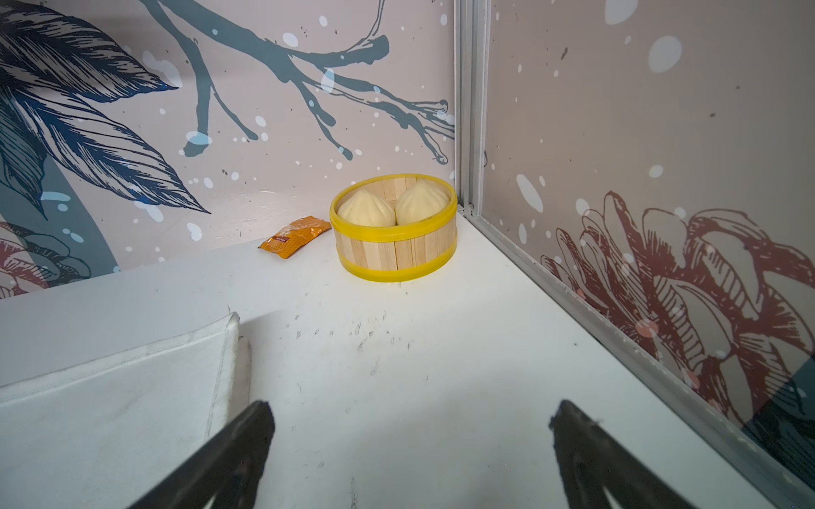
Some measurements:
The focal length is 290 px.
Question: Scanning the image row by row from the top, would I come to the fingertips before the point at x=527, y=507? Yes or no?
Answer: Yes.

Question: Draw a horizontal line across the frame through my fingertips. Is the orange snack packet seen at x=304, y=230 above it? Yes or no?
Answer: Yes.

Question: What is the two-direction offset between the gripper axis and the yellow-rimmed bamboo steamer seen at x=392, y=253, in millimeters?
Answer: The gripper should go 21mm to the left and 57mm down.

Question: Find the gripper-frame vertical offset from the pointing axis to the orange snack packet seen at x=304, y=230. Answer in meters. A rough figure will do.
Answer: The up/down offset of the orange snack packet seen at x=304, y=230 from the tool axis, in gripper coordinates, is 0.08m down.

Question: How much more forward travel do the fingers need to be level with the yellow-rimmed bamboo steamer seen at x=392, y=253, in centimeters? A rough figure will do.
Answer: 23cm ahead.

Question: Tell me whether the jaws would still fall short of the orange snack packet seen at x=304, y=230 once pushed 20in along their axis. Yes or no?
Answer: No.

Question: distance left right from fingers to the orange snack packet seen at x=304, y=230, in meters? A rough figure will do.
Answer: Estimate: 0.16m to the left.

